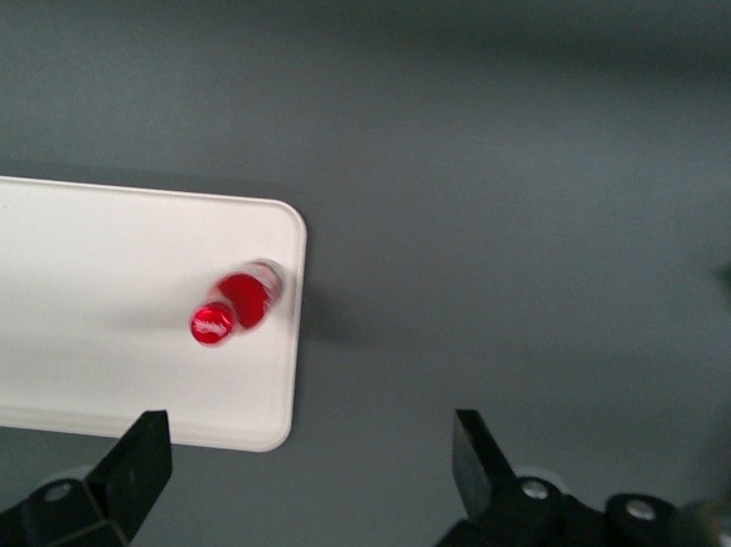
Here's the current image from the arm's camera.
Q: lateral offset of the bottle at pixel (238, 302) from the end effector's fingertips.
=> Left by 2.6 inches.
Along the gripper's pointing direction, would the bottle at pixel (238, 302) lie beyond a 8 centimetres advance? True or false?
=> True.
